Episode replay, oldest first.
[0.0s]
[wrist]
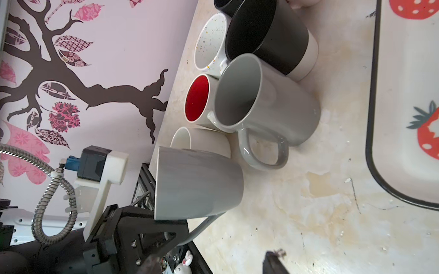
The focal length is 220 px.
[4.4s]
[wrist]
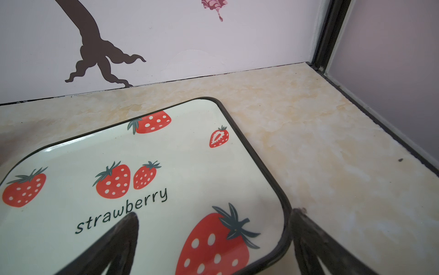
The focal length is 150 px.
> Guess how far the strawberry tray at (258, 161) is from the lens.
19.7 centimeters
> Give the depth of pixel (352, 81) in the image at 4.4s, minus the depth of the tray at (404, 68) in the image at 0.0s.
13.1 centimeters
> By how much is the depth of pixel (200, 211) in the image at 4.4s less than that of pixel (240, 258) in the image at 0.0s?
15.9 centimeters
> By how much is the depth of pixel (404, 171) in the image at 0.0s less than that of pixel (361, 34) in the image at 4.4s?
11.7 centimeters
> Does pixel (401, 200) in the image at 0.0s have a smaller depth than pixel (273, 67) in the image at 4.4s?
yes
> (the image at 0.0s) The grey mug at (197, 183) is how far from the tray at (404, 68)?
23.3 centimeters
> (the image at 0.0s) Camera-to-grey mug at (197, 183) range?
23.7 centimeters
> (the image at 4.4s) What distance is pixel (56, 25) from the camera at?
38.7 centimeters
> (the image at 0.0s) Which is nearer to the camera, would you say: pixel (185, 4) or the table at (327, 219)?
the table at (327, 219)
